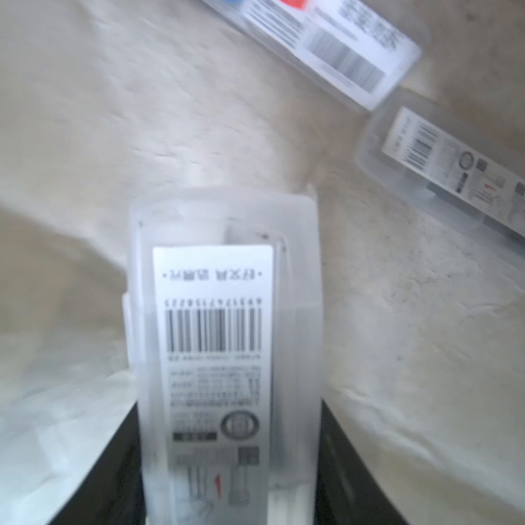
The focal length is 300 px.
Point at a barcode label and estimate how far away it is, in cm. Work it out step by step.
Pixel: (339, 56)
Opposite edges: (313, 37), (377, 84)
Size in pixels = √((377 − 313)² + (84 − 37)²) = 79 px
True size ≈ 3.8 cm
Depth = focal length × true size / size in pixels = 300 × 3.8 / 79 = 14.4 cm
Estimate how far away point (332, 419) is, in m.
0.082
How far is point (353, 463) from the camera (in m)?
0.070
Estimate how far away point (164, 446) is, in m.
0.072
